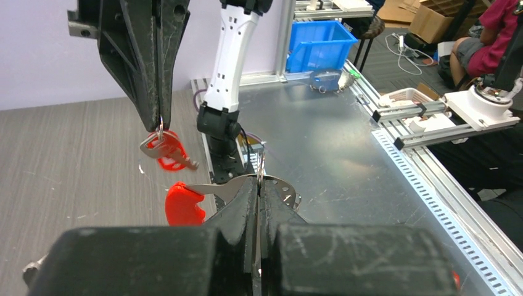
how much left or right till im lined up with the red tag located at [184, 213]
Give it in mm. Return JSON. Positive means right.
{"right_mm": -48}
